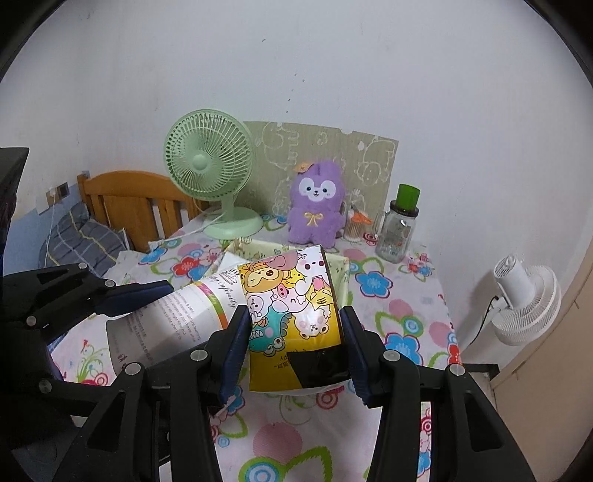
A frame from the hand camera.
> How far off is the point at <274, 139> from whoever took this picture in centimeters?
58.6
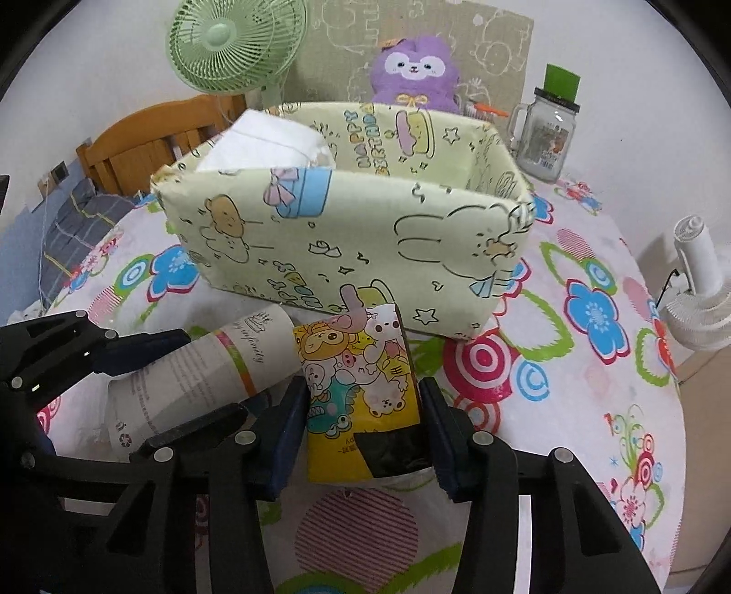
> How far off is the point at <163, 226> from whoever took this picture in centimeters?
26.0
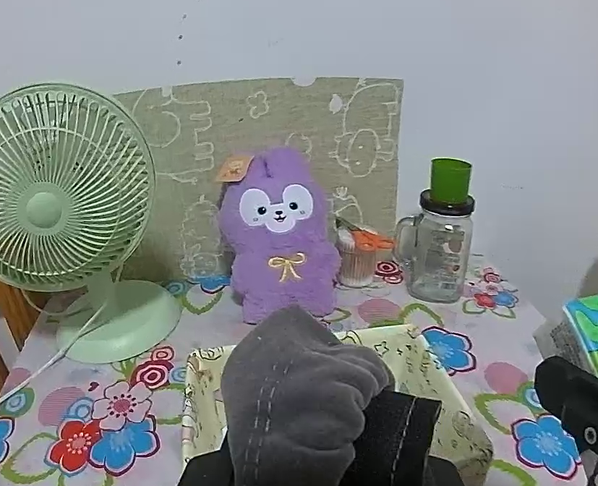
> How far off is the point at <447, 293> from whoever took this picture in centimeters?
57.7
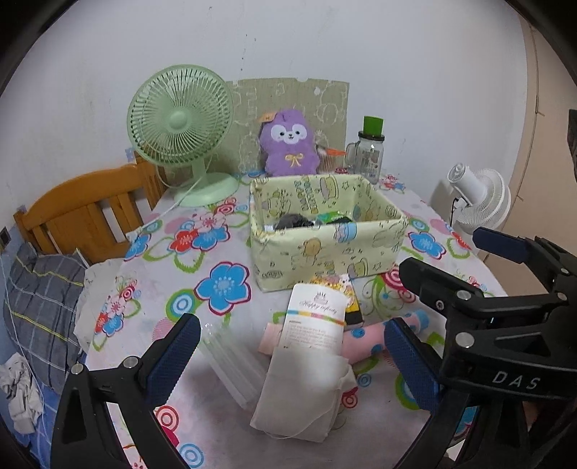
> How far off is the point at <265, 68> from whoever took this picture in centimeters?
44.2
